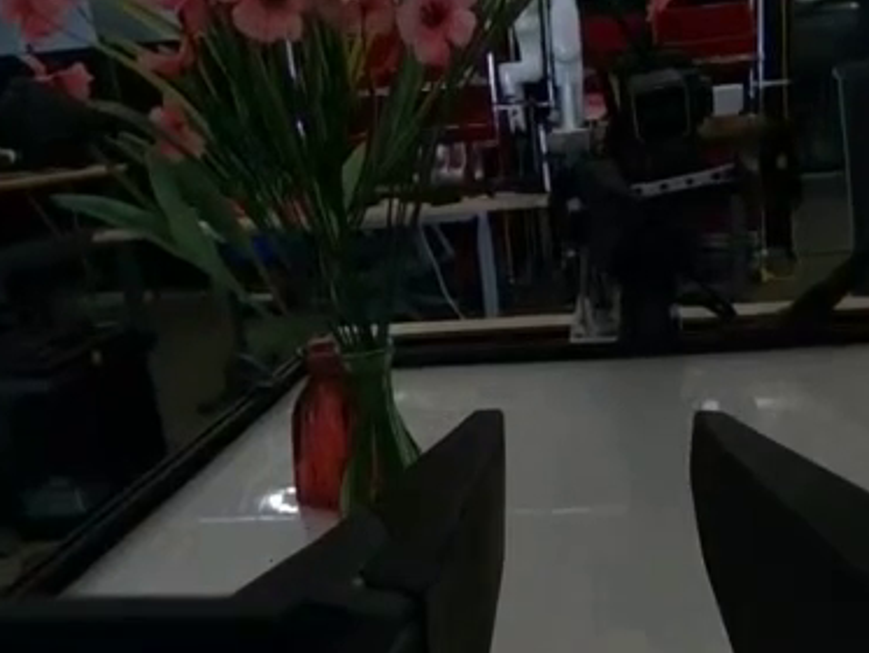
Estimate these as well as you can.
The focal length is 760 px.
### What is the depth gap between the gripper fingertips and the green vase seen at column 385, row 451, along the approach direction only? (in centimetres) A rough figure will do.
28

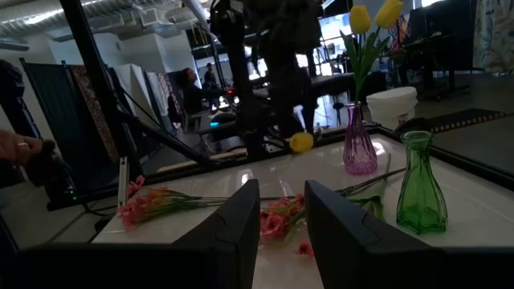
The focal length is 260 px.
### What is the depth gap between the gripper fingertips and the bloom seen at column 302, row 140, along the approach direction only? (in centimetres) A rough figure will do.
35

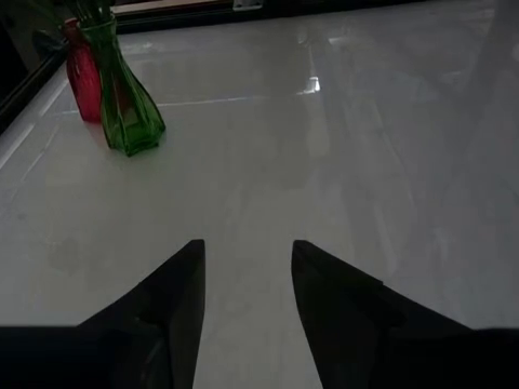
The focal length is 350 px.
### What is the depth gap between the gripper fingertips and the red vase seen at column 82, row 70, along the approach direction only? (in centimetres) A rough figure will do.
30

